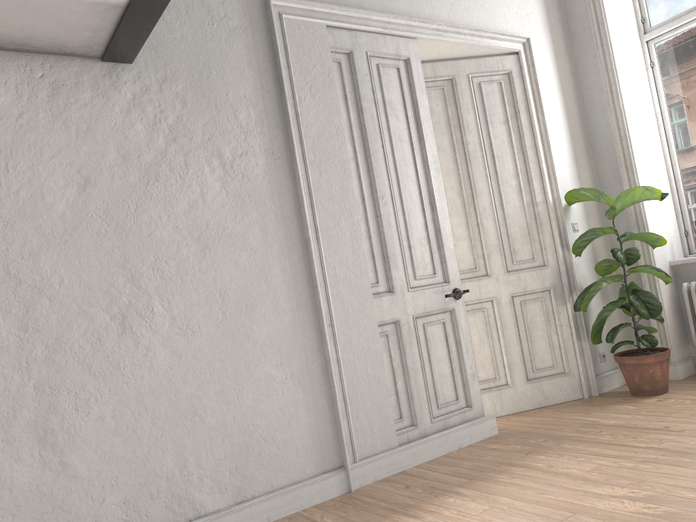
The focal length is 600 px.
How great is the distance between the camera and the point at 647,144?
5.06m

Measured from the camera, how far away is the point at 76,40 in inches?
110

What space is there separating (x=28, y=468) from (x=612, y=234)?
4.59m

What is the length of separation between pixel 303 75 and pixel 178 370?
6.24ft

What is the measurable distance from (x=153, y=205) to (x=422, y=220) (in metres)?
1.82

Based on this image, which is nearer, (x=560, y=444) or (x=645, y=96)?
(x=560, y=444)

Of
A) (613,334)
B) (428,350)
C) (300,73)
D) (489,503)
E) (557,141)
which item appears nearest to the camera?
(489,503)

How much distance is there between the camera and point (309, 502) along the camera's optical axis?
327 cm

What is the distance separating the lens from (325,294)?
3.53 m

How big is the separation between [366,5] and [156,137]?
1811 mm

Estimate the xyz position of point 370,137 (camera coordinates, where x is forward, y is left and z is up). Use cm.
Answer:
(392, -15, 84)

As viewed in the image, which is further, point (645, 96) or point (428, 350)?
point (645, 96)

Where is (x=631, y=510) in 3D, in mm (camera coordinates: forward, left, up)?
(2533, -1190, -1025)

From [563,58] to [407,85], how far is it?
184 centimetres

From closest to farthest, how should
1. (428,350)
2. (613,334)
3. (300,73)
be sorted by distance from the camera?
(300,73) < (428,350) < (613,334)

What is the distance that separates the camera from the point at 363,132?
12.8 feet

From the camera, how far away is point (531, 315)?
15.5 ft

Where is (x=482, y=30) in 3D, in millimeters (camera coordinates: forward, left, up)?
(4587, -1022, 1796)

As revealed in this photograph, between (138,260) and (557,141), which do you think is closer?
(138,260)

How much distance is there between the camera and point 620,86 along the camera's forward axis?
4.96 meters

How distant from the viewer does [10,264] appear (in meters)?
2.67

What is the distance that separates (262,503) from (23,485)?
1.13 meters

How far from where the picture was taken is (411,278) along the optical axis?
3.97m
